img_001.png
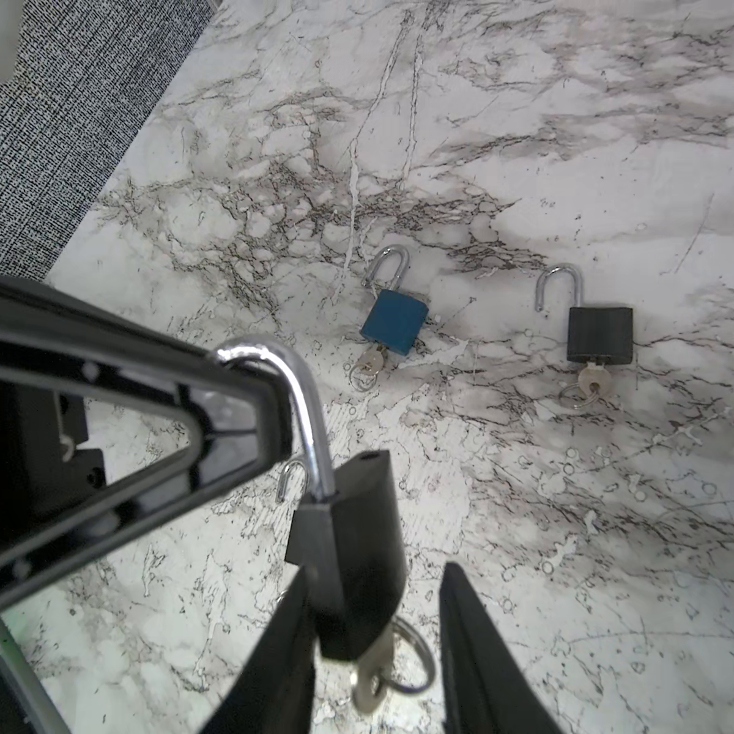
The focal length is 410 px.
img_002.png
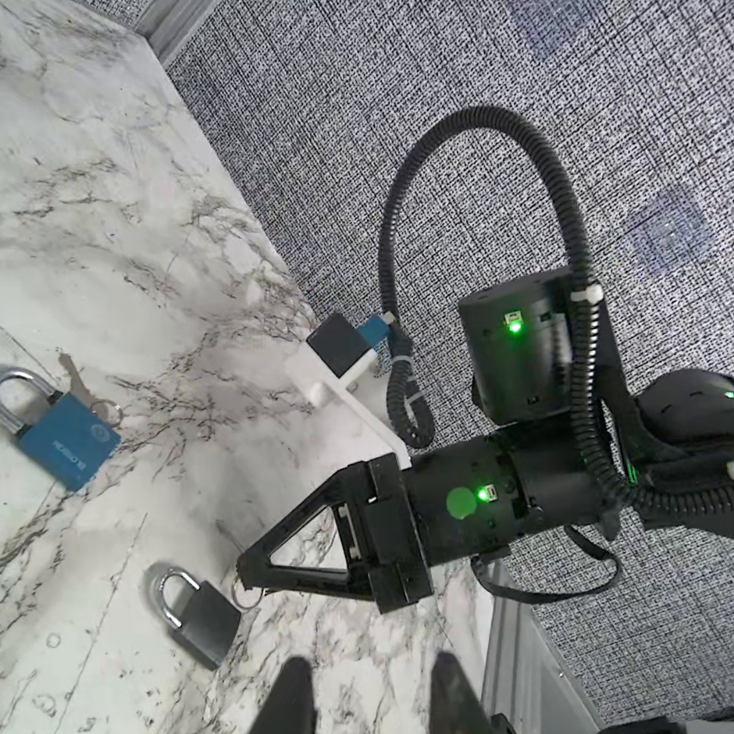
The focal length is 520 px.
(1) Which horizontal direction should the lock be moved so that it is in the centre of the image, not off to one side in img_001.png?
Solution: Left
